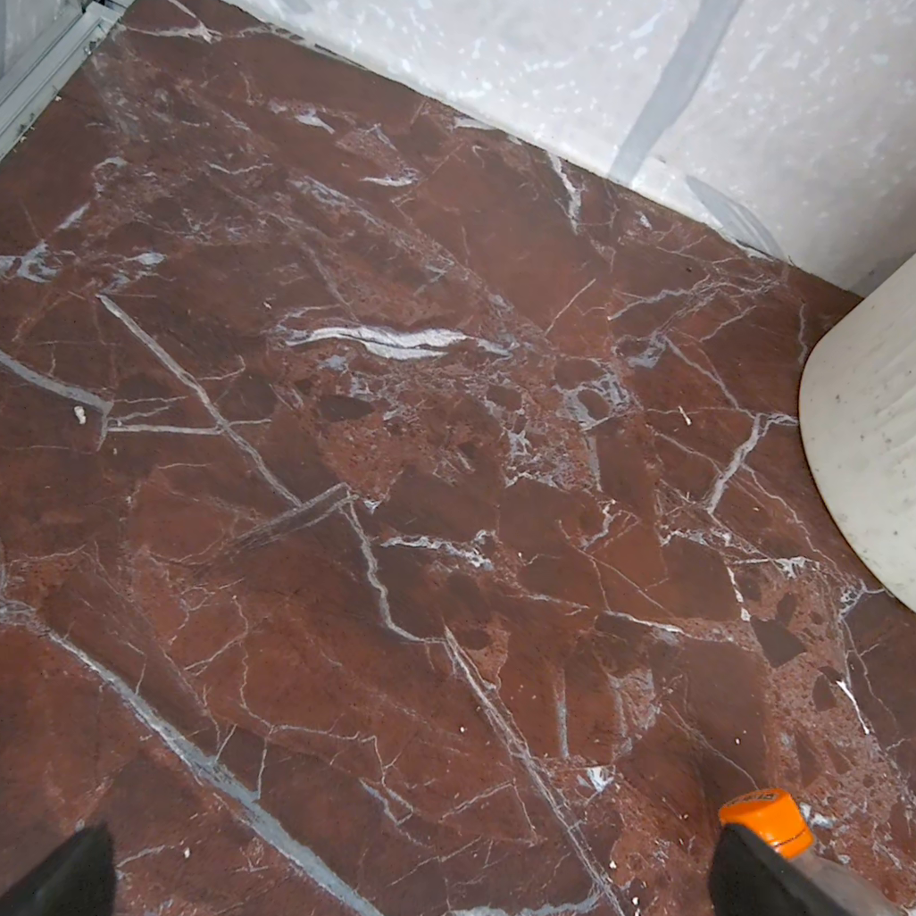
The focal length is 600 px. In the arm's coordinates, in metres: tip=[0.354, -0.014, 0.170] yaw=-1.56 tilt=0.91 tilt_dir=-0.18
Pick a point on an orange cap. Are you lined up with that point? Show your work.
Orange cap: pixel (767, 808)
Where the gripper would land if lowered straight down: (309, 834)
Offset right in the picture ≈ 0.178 m
Offset up in the picture ≈ 0.006 m
Picture right, in the arm's axes = (cos(yaw), sin(yaw)) = (cos(-1.56), sin(-1.56)) = (0.011, -1.000)
Picture up, in the arm's axes = (-sin(yaw), cos(yaw)) = (1.000, 0.011)
Move = offset right × picture right + offset up × picture up = 0.178 × (0.011, -1.000) + 0.006 × (1.000, 0.011) = (0.008, -0.178) m
Goal = tip + move = (0.354, -0.014) + (0.008, -0.178) = (0.362, -0.192) m
Distance to move = √(0.008² + (-0.178)²) = 0.178 m
Lined up (within 0.02 m)? 0.178 ≥ 0.02, so no
